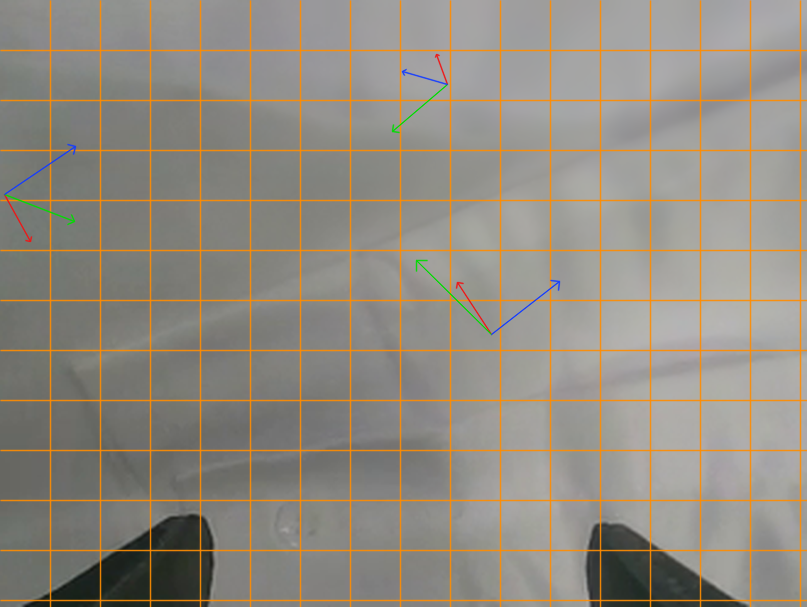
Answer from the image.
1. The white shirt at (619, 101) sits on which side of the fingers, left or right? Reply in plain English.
Right, that's it.
